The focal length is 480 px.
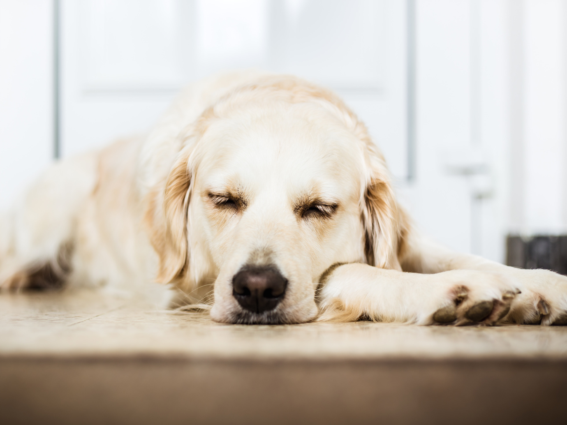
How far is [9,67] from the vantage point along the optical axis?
2732 mm

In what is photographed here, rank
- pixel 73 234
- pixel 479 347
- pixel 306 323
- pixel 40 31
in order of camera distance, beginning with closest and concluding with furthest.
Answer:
pixel 479 347 < pixel 306 323 < pixel 73 234 < pixel 40 31

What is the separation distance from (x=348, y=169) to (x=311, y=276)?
1.27ft

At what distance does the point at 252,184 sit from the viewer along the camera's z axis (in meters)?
1.32

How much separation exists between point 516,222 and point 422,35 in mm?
1203

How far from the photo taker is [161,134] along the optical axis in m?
1.82

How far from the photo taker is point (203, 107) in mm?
1830

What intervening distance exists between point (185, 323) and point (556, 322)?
31.8 inches

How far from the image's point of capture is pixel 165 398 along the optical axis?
65 cm

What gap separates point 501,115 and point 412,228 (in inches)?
63.7

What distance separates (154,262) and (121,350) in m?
1.10

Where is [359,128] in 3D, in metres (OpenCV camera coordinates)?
(0.26, -0.28, 1.63)

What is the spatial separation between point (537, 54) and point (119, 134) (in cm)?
241

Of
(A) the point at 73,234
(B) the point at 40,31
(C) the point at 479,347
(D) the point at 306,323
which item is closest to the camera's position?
(C) the point at 479,347

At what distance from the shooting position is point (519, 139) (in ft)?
9.22

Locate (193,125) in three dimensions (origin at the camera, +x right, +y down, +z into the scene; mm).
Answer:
(-312, -298, 1620)

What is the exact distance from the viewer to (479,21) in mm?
2836

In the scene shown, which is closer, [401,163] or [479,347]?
[479,347]

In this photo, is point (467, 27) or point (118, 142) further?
point (467, 27)

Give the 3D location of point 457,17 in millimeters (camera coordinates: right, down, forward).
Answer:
(1001, -1127, 2833)

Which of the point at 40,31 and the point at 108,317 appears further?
the point at 40,31

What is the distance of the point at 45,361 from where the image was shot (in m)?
0.66

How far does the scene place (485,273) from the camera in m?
1.06
